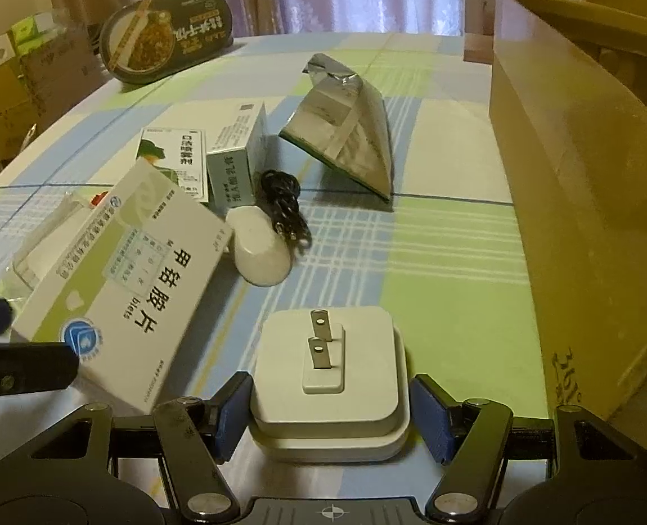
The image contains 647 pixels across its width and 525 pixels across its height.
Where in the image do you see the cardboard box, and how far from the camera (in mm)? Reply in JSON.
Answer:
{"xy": [603, 208], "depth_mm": 117}

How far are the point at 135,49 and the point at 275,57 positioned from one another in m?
0.206

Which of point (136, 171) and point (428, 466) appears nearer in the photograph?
point (428, 466)

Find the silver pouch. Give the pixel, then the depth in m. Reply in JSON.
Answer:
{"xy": [345, 129], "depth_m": 0.274}

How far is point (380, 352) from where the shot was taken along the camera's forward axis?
5.40 inches

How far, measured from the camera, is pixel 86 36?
111.0cm

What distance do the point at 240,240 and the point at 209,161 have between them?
0.175 feet

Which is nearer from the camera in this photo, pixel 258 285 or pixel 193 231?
pixel 193 231

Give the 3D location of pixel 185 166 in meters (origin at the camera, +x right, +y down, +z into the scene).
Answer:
(-0.097, -0.069, 0.282)

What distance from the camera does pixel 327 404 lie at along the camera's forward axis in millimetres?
128

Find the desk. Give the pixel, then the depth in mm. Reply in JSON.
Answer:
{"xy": [446, 286], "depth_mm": 221}

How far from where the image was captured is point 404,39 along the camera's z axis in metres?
0.576

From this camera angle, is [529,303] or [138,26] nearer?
[529,303]

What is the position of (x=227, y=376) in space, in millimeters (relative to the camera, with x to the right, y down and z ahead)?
(-46, 54, 193)

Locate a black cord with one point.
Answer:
(286, 205)

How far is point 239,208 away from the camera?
10.24 inches

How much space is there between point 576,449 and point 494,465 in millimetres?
17

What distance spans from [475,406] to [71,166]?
451 millimetres

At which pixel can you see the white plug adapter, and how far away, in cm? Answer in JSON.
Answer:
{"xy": [331, 371], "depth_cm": 13.3}

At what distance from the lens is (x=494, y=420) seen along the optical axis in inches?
3.32

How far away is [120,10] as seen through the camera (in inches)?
18.64

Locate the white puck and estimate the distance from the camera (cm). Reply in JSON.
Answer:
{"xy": [259, 244], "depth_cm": 23.8}

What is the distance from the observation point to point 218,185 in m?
0.253
